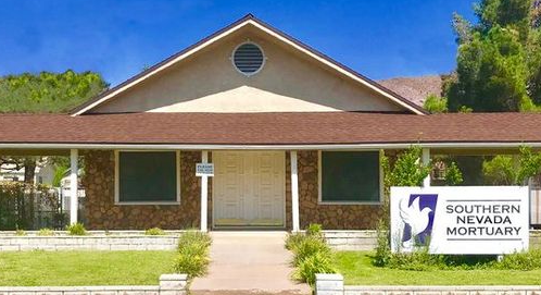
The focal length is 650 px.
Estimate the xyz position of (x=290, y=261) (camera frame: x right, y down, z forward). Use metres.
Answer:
(0.39, 2.24, 12.85)

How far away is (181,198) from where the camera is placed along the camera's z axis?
59.9 ft

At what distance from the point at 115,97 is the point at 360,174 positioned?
7.46 m

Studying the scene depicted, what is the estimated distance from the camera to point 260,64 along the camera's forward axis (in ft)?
62.9

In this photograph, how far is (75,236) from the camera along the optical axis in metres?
14.8

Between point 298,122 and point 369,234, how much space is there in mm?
4653

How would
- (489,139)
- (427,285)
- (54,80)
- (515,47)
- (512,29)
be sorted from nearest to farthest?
(427,285)
(489,139)
(515,47)
(512,29)
(54,80)

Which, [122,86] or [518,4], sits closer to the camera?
[122,86]

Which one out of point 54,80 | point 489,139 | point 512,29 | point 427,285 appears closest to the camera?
point 427,285

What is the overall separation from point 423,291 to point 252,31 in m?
11.1

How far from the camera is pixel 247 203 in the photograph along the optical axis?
18.4 meters

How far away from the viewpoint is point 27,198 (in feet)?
72.0

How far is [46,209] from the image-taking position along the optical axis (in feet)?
74.7

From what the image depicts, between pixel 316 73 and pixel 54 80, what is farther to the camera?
pixel 54 80

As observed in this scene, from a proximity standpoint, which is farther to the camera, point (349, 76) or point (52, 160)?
point (52, 160)

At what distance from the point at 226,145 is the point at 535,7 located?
35.5 meters

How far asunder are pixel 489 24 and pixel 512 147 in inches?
1013

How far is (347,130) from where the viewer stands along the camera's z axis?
1760 cm

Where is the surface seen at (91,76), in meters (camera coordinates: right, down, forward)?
(-14.43, -5.70, 52.10)

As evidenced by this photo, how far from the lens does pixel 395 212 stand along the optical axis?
1230cm

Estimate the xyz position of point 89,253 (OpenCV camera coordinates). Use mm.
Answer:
(-3966, 2310, 14226)

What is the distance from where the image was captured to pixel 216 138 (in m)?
16.9

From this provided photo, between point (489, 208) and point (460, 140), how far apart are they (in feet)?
15.1
